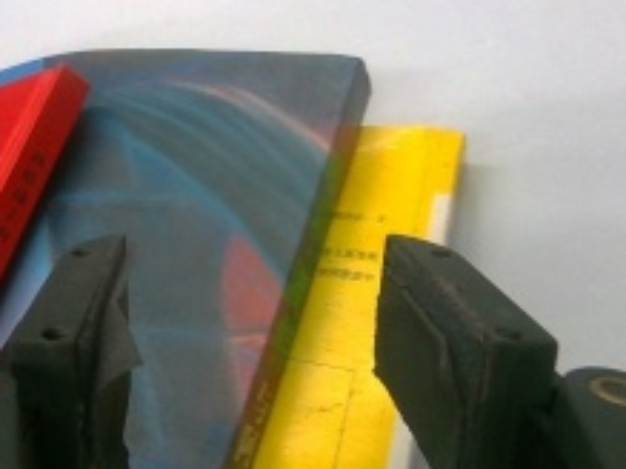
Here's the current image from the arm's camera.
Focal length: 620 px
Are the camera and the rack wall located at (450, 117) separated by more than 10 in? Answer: Can't see any rack wall
Point to the dark book. Answer: (210, 184)
